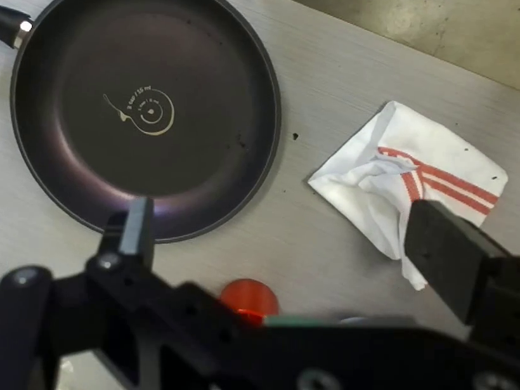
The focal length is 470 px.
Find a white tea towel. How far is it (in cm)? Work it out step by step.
Location: (406, 160)
Edges: (365, 234), (460, 137)
Span in pixels = √((460 − 365)² + (234 − 137)²) = 136 px
Actual span ≈ 15.0 cm
Depth = focal length × actual span ÷ span in pixels = 470 × 15.0 ÷ 136 = 51.8 cm
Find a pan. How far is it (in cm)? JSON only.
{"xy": [147, 103], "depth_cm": 57.7}
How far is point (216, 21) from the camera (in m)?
0.516
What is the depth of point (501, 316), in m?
0.093
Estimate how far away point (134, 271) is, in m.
0.111
